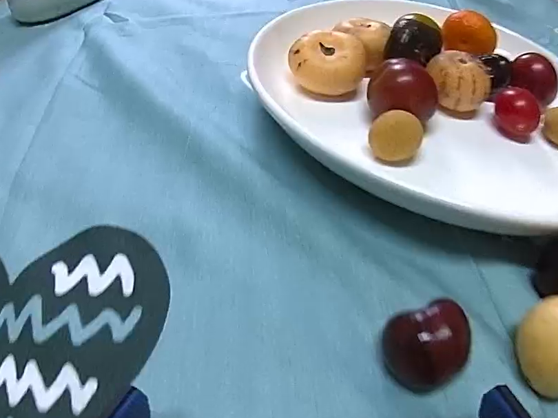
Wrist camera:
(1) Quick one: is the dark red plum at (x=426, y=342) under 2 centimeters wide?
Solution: No.
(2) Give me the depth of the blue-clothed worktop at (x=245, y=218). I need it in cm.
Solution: Around 19 centimeters.
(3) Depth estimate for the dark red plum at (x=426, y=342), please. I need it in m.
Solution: Around 0.13 meters.
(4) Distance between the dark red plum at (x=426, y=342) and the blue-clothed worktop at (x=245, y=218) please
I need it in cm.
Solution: Around 10 centimeters.
